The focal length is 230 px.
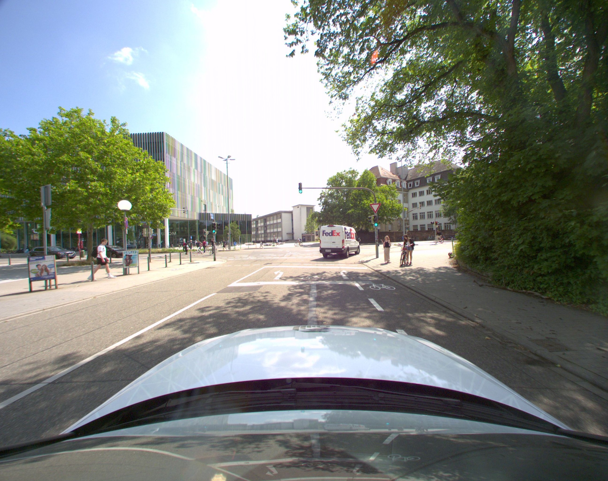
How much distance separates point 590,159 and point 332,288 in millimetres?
6167

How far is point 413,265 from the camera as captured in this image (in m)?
11.3

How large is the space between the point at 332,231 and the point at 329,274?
7624 mm

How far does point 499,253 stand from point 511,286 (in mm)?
993

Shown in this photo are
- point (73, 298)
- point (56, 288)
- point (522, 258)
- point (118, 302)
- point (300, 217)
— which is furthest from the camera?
point (300, 217)

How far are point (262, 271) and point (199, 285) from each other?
3.16m

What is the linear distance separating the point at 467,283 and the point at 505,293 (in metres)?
1.30

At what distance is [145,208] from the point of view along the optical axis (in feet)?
57.3

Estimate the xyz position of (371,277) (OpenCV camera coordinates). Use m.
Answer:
(2.60, 1.53, 9.30)

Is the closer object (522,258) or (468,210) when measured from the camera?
(522,258)

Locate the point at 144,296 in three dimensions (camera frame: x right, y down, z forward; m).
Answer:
(-4.91, 1.71, 6.82)

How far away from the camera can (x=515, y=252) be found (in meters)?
5.70

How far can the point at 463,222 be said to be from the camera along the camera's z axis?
29.6 feet

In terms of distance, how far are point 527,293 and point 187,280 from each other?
11.3 m

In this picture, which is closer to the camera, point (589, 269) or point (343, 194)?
point (589, 269)

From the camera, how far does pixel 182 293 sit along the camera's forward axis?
6.96 meters

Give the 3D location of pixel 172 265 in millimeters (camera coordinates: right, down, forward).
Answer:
(-9522, 1838, 15909)

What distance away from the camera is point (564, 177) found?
218 inches

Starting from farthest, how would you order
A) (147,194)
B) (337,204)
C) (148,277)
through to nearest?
1. (337,204)
2. (147,194)
3. (148,277)

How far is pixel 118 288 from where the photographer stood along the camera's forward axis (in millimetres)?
8625

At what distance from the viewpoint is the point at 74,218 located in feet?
50.7

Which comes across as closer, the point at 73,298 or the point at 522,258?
the point at 522,258

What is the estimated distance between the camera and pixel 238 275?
34.4 feet
